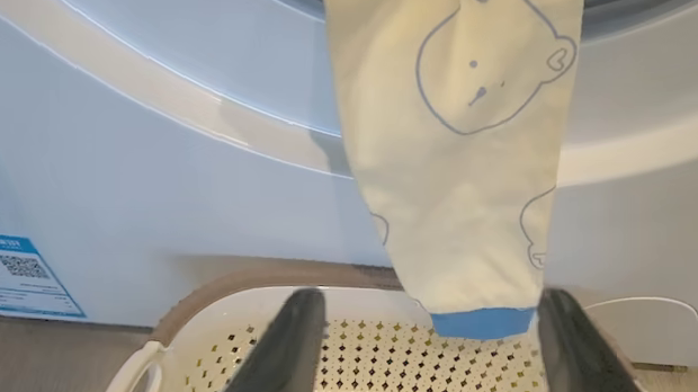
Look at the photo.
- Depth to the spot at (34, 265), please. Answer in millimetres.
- 396 mm
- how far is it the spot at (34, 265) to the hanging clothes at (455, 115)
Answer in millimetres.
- 311 mm
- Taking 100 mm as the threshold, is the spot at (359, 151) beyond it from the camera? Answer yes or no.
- yes
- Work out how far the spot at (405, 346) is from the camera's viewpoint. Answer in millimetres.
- 388 mm
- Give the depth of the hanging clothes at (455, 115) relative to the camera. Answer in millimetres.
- 233 mm
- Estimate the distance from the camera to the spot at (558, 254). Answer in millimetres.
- 323 mm
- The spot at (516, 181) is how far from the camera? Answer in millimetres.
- 281 mm
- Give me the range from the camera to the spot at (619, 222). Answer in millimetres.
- 293 mm
